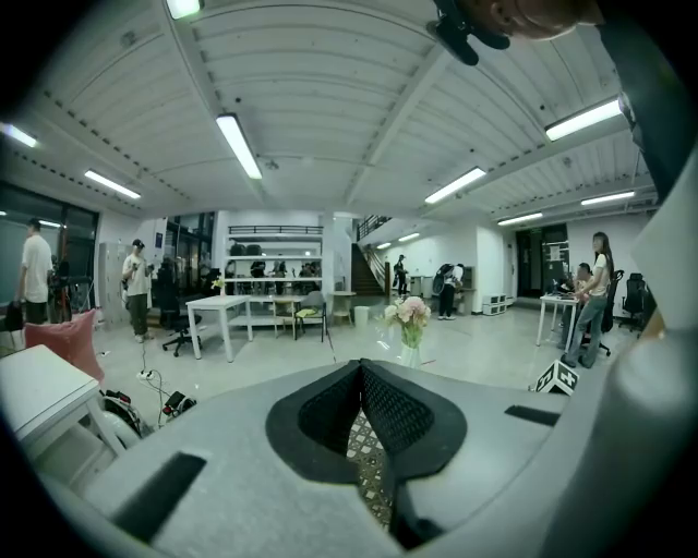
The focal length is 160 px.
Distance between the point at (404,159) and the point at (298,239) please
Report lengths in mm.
2413 millimeters
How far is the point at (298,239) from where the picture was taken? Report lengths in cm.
322.9 centimeters
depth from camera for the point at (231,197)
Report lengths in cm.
291.0 centimeters
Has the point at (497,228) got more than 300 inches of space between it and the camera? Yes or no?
no
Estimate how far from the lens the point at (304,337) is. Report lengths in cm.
258.5 centimeters
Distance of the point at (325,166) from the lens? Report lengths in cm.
234.3 centimeters
